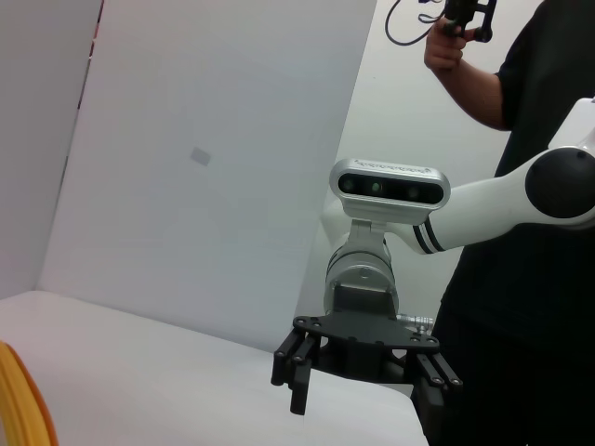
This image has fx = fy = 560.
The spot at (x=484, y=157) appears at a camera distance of one hundred fifty-five centimetres.
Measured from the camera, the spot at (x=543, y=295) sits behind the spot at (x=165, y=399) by sixteen centimetres.
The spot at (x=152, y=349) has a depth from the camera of seventy-five centimetres.
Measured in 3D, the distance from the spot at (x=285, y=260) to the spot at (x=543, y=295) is thirty-six centimetres.
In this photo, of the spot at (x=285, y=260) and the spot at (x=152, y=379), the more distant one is the spot at (x=285, y=260).
